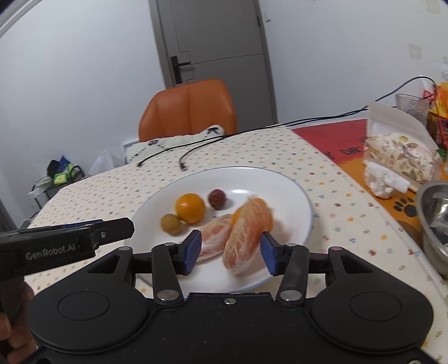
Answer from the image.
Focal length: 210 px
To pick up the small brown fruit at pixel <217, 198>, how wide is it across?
~24 mm
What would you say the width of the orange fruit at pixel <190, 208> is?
~39 mm
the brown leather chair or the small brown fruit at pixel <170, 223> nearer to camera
the small brown fruit
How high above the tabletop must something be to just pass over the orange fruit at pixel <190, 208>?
~40 mm
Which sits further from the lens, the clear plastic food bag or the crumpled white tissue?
the clear plastic food bag
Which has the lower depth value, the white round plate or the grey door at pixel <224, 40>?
the white round plate
